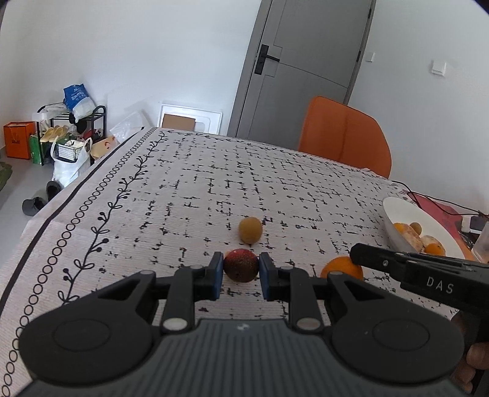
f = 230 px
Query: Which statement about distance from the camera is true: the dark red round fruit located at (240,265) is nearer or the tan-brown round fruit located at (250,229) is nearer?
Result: the dark red round fruit is nearer
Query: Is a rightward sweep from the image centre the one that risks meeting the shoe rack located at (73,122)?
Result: no
